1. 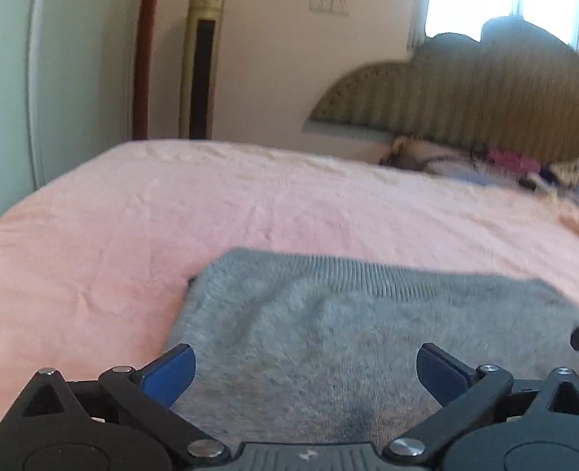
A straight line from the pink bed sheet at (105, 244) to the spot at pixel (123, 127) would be 1.17m long.
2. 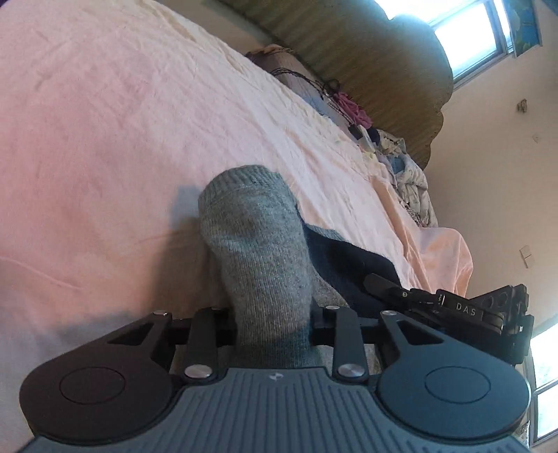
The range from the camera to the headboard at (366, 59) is 1.12m.
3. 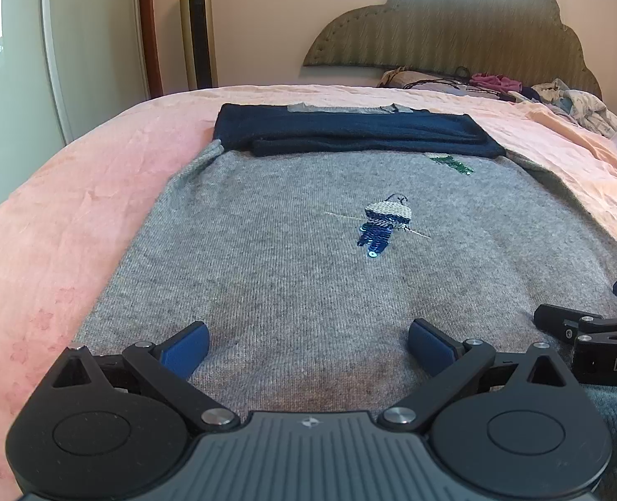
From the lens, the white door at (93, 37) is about 0.70m away.
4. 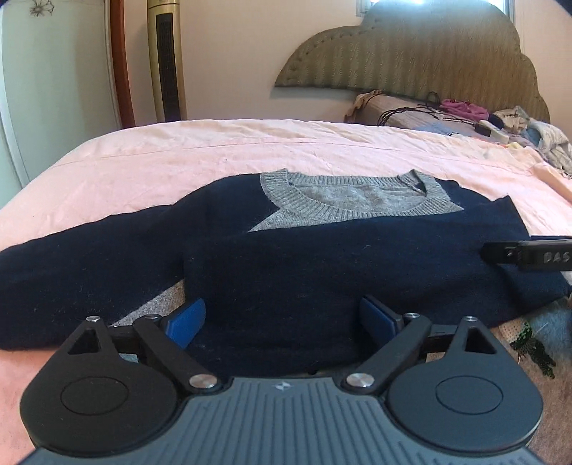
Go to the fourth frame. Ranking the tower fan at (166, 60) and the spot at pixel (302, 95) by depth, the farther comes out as the spot at pixel (302, 95).
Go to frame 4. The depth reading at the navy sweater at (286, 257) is 0.15m.
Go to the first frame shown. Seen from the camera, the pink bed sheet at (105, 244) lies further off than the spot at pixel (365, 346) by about 0.10m.
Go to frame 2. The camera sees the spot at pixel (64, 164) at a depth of 0.12m.
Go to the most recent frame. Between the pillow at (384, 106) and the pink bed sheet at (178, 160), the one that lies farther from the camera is the pillow.
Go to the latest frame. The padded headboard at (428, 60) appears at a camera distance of 0.95m.
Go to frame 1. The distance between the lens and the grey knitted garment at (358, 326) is 0.23m.
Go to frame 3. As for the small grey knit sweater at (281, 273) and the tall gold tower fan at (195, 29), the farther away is the tall gold tower fan.
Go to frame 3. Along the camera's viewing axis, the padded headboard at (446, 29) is 1.10m out.
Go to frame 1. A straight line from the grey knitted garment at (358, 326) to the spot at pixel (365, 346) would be 0.02m long.
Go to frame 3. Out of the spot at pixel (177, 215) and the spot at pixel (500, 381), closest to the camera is the spot at pixel (500, 381).
